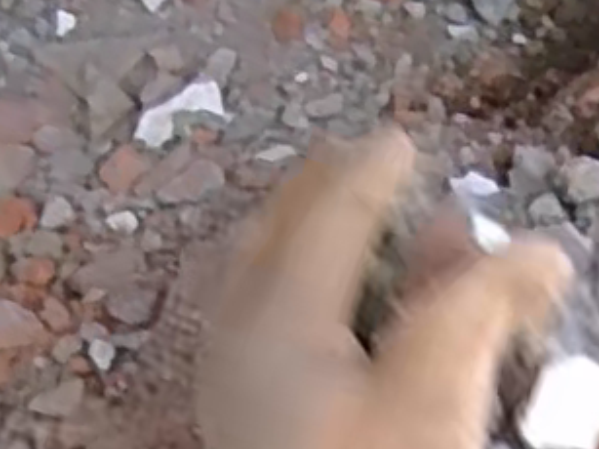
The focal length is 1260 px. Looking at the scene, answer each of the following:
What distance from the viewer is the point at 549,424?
1.141 ft

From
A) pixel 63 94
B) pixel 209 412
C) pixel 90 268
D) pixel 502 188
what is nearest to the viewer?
pixel 209 412

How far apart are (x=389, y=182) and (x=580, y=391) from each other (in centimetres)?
8.9

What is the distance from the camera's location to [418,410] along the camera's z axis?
32.9 cm

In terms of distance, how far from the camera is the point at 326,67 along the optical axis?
0.690m

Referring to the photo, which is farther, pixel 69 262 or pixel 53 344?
pixel 69 262

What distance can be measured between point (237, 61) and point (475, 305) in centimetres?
38.2

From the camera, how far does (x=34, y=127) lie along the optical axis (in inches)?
26.40

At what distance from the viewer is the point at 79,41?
0.708 m

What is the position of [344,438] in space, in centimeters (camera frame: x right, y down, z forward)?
(1.2, 5.5, 32.9)

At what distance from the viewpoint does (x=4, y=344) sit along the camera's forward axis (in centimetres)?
55.2

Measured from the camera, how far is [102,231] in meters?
0.638

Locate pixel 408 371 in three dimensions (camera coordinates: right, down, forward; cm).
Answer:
(2.9, 3.9, 33.1)

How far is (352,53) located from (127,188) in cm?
14.5

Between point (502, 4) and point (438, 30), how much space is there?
38 millimetres

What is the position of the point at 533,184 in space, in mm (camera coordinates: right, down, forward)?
(99, -17, 528)

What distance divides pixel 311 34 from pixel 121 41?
0.105m

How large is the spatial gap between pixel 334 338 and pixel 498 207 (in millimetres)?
198

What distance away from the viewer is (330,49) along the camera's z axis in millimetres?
695

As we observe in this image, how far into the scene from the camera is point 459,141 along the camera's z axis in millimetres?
563

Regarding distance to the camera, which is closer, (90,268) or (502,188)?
(502,188)

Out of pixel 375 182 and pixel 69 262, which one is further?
pixel 69 262

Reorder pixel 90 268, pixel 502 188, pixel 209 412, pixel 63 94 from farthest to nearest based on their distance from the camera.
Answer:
pixel 63 94 > pixel 90 268 > pixel 502 188 > pixel 209 412
